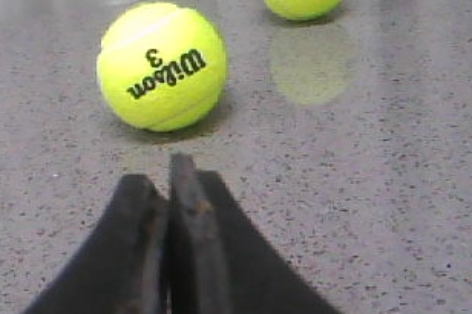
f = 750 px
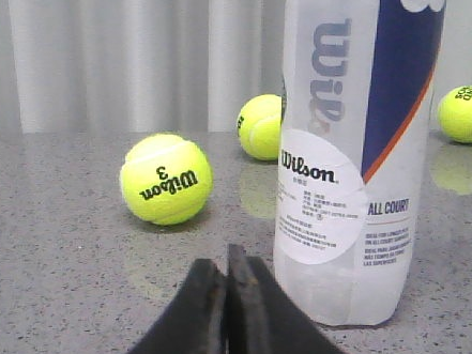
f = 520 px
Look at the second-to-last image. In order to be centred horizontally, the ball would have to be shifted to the right.
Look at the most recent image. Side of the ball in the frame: left.
